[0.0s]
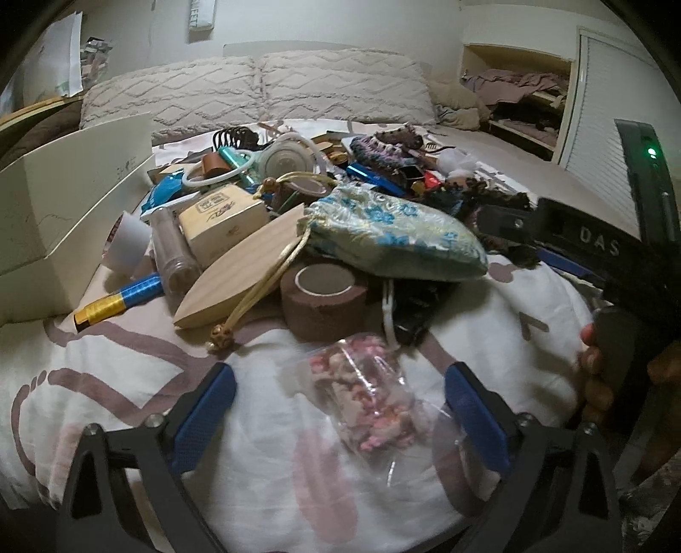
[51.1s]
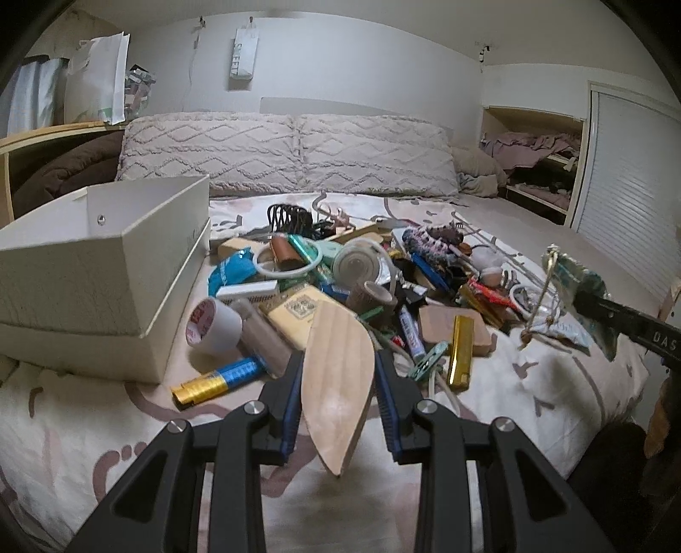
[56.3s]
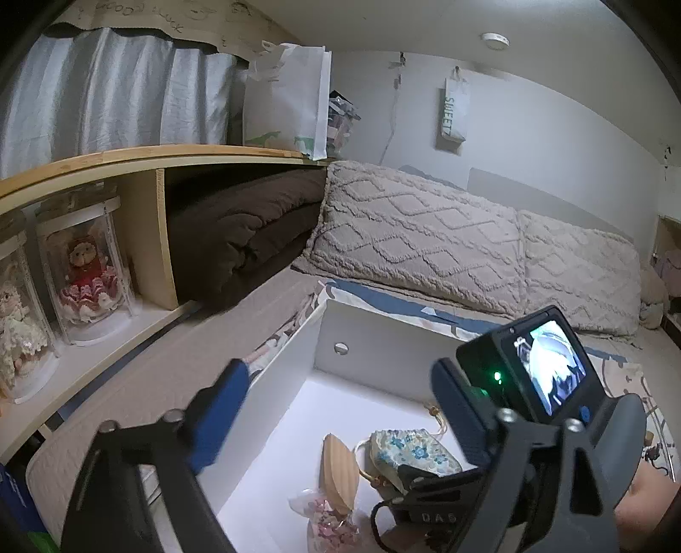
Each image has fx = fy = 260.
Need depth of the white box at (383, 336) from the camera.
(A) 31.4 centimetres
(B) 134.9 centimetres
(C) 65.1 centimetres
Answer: (A)
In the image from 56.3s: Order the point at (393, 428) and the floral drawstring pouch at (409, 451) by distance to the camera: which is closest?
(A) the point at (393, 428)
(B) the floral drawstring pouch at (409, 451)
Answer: (B)
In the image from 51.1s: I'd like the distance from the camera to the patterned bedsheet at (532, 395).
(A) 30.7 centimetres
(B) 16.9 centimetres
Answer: (B)
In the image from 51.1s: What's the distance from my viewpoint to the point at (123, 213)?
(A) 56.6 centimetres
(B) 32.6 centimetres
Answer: (B)
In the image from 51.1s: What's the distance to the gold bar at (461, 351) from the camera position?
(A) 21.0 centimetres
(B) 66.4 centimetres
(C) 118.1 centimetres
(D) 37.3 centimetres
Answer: (A)
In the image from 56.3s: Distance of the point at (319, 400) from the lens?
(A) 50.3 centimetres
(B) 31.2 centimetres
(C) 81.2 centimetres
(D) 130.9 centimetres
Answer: (B)
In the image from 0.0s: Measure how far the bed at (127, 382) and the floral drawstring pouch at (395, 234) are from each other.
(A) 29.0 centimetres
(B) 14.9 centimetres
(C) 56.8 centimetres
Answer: (B)
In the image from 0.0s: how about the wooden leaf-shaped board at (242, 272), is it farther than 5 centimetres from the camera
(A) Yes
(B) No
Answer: (A)
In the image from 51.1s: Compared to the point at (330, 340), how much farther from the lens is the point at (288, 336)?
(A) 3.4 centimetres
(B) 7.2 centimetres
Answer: (B)
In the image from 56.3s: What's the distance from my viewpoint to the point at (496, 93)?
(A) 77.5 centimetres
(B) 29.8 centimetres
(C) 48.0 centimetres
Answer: (A)
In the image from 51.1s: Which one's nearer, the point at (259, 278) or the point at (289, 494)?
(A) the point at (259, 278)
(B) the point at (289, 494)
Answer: (B)
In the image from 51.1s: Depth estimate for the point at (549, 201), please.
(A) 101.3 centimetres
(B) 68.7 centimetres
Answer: (A)
